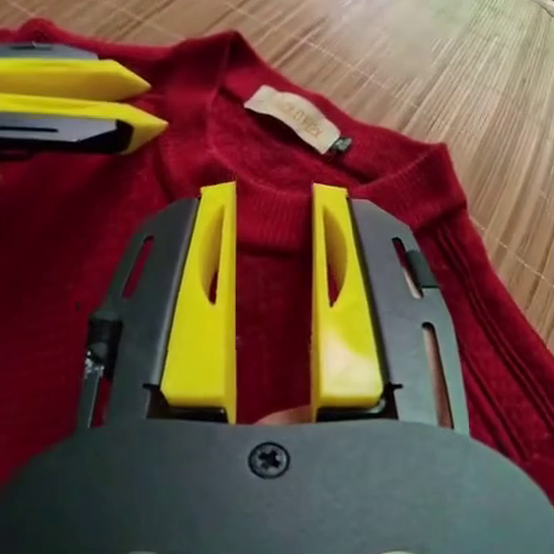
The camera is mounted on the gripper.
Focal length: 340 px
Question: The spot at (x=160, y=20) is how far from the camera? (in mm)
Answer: Approximately 229 millimetres.

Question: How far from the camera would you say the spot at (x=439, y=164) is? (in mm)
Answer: Approximately 181 millimetres.

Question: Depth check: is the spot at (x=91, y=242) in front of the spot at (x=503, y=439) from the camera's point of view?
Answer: Nope.

